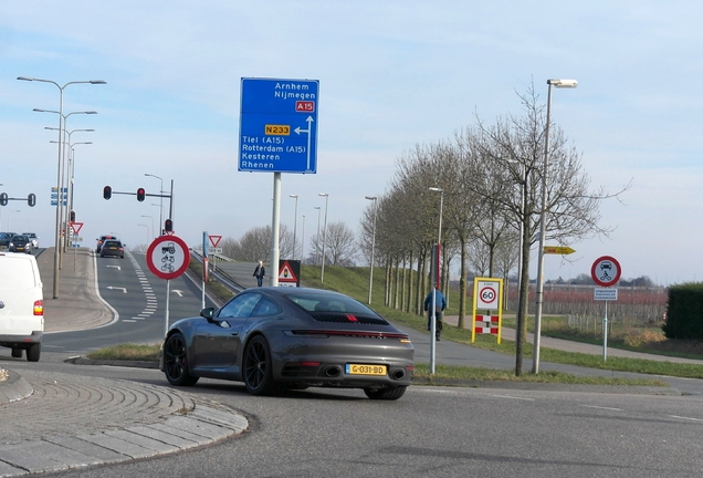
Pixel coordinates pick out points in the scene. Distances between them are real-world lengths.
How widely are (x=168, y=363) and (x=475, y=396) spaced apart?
4.29 m

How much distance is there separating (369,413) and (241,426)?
224 centimetres

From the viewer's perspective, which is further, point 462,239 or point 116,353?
point 462,239

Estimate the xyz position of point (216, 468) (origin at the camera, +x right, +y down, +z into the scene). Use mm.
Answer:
(-922, 1562, 6902)

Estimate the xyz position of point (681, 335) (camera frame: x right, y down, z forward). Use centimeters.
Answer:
(1564, 458, 4803)

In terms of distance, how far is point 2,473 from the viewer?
6320mm

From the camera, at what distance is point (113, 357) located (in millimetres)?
20125

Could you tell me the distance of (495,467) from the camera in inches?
292

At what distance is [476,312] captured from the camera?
37969mm

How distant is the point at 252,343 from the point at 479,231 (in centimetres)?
4111

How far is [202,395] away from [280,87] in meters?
10.8

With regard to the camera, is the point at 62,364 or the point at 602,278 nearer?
the point at 62,364

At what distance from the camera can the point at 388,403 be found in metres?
12.2

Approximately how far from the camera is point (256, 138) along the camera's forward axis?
69.8ft

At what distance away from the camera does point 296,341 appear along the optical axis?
11.7m

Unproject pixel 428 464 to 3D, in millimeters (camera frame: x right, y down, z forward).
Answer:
(563, 1647, 7422)

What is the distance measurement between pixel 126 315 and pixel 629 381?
98.8ft

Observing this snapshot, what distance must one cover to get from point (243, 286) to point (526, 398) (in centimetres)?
5242

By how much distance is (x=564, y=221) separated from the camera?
3438cm

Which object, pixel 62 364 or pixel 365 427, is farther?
pixel 62 364

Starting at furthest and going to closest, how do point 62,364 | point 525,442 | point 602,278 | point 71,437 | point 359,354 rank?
point 602,278, point 62,364, point 359,354, point 525,442, point 71,437

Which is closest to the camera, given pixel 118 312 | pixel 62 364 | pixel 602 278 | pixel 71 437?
pixel 71 437

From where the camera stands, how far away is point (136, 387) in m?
11.5
